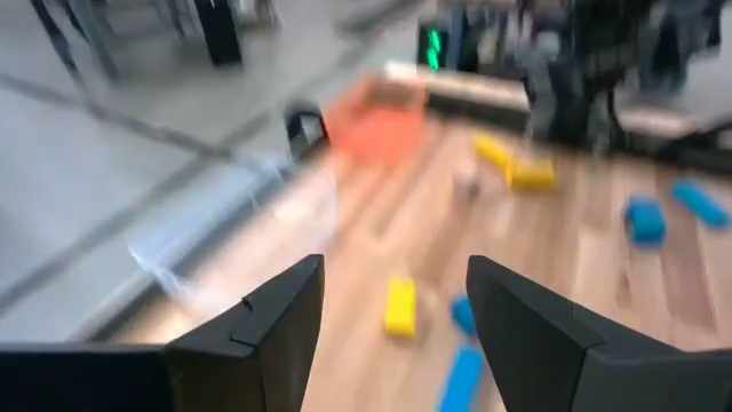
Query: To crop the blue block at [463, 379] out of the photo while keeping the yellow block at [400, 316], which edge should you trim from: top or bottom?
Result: bottom
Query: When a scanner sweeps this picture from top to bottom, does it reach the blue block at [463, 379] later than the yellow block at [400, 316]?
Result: yes
